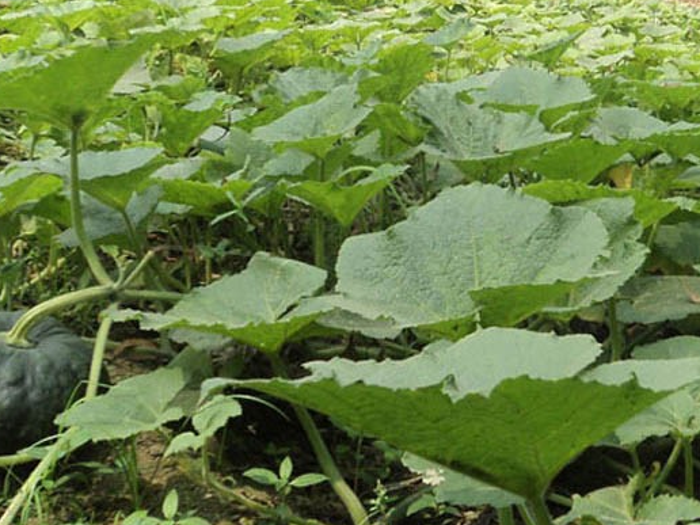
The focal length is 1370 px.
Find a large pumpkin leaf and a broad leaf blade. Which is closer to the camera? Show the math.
Large pumpkin leaf: pixel (487, 403), depth ≈ 94.1 cm
Broad leaf blade: pixel (250, 304), depth ≈ 146.8 cm
Compare the depths: 94.1 < 146.8
Answer: large pumpkin leaf
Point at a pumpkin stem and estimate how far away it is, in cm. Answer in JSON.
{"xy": [49, 309], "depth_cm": 162.0}
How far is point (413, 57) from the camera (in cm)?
208.4
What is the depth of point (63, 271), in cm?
198.7
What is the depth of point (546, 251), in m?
1.33
